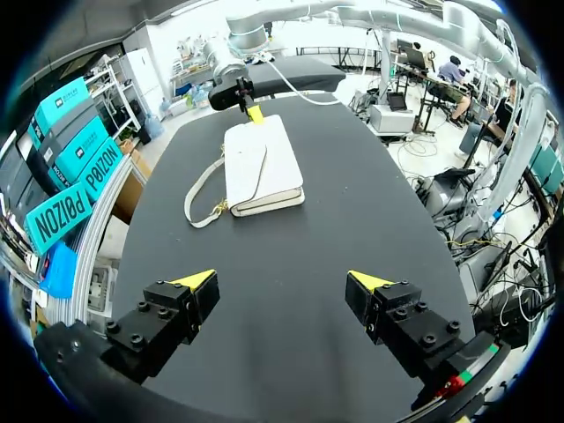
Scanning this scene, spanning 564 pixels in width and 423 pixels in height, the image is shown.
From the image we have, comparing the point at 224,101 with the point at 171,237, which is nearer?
the point at 171,237

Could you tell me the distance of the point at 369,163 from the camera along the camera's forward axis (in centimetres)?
38.2

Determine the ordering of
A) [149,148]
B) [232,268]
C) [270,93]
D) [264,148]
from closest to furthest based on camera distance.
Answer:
[232,268] < [264,148] < [270,93] < [149,148]

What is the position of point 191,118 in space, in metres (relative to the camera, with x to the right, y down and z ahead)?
(-1.670, -1.693, 2.877)

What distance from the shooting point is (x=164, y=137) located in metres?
2.625

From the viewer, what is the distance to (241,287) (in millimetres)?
262

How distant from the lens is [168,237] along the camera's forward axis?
336 mm

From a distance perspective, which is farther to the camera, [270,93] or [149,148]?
[149,148]

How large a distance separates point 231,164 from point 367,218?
10.33 inches

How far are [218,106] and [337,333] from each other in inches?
20.25

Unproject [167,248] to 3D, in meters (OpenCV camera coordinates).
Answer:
(-0.229, 0.079, 0.320)

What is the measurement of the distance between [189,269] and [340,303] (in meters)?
0.253

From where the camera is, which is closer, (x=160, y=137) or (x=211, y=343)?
(x=211, y=343)

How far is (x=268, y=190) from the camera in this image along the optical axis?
28.9 centimetres

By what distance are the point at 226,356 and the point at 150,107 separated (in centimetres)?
432.0

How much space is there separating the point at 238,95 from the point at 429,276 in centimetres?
53.6

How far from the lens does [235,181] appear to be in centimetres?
30.7

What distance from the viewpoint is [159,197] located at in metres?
0.418

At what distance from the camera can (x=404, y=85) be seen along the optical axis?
167.8 centimetres

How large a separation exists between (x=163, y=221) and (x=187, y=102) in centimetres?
392.5

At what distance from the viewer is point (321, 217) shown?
31.8cm

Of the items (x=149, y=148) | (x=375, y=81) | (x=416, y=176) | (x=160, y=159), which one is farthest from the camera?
(x=375, y=81)

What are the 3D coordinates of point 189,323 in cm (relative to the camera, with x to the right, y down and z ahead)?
(-4.3, 5.3, 6.7)
